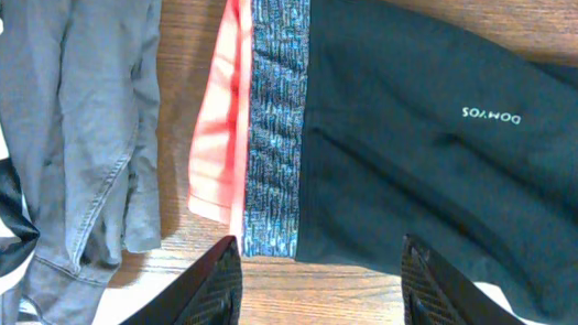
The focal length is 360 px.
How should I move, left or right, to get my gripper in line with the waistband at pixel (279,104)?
Left, judging by the image.
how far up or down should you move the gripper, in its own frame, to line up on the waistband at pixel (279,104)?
Move the gripper 2.2 cm down.
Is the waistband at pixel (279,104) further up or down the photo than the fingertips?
The waistband at pixel (279,104) is further up in the photo.
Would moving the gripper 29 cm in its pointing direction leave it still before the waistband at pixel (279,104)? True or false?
False
